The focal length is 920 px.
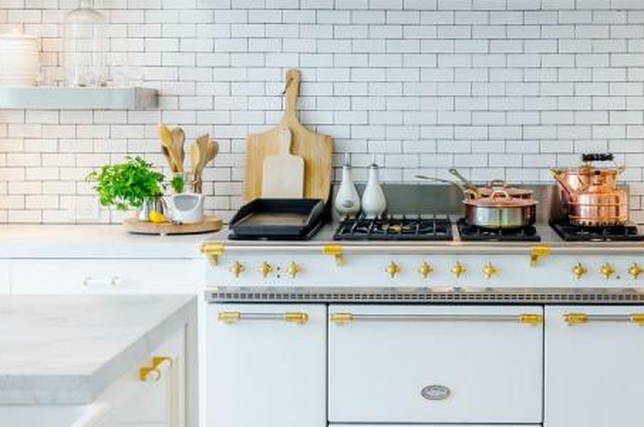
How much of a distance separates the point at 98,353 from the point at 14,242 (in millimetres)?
1933

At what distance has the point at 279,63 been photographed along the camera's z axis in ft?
12.6

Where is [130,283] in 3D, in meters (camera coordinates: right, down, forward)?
(-0.67, 0.24, 3.44)

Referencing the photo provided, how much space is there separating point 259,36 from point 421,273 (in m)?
1.31

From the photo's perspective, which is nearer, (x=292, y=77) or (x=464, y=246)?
(x=464, y=246)

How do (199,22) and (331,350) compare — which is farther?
(199,22)

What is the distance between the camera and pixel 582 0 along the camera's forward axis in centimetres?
365

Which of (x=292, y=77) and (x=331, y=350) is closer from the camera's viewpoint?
(x=331, y=350)

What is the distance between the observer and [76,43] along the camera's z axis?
392 cm

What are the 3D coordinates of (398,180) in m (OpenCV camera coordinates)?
(0.32, -0.14, 3.83)

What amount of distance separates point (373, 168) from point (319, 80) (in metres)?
0.45

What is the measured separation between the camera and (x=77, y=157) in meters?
4.04

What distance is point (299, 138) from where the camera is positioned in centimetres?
382

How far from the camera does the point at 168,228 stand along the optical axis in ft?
11.7

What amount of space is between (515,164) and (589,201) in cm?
45

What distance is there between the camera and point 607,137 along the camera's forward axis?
371 cm

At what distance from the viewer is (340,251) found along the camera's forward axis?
10.5ft

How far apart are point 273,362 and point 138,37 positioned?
154cm

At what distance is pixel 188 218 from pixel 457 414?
127cm

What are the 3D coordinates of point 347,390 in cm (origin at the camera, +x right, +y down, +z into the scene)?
(10, 61, 324)

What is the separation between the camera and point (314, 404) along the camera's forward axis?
3268 mm
